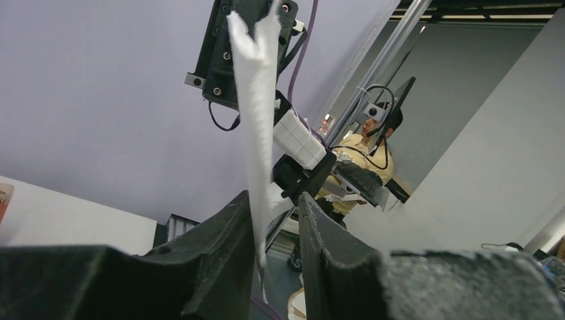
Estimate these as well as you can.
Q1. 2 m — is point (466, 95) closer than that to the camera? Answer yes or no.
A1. no

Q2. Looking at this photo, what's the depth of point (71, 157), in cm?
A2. It's 70.1 cm away.

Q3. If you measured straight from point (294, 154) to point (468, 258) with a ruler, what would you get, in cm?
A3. It comes to 47.5 cm.

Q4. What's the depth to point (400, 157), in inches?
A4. Estimated at 114.0 in.

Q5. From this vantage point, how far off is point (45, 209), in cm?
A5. The camera is 62.8 cm from point (45, 209).

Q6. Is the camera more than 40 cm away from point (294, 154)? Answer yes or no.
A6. yes

